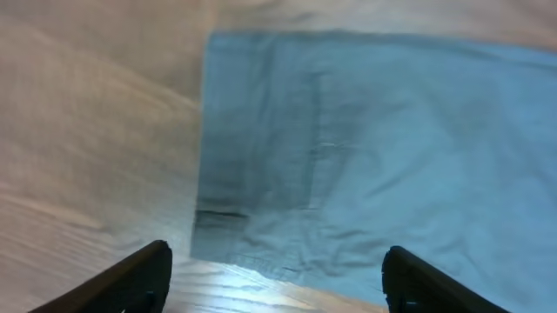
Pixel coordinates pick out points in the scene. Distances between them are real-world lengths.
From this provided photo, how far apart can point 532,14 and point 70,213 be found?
0.499 metres

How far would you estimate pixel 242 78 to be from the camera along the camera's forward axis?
272 mm

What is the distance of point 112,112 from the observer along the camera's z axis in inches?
10.91

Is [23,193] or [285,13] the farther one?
[23,193]

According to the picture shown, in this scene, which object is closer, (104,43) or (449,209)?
(104,43)

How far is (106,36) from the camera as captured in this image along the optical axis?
0.263m

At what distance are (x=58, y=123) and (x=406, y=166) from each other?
1.162 ft

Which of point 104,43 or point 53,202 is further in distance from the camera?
point 53,202

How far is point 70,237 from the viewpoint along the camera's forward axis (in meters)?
0.303

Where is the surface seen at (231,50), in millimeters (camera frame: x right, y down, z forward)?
(-45, -101, 267)

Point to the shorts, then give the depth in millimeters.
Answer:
[400,149], 288 millimeters

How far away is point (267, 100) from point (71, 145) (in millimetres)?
203

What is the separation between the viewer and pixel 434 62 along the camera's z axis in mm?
271

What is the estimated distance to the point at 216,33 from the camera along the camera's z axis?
10.38 inches

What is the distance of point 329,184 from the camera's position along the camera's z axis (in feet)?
0.966

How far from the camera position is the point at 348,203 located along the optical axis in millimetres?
298

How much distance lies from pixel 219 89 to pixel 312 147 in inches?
4.26

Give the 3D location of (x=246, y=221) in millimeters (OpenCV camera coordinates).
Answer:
(-35, 68, 301)
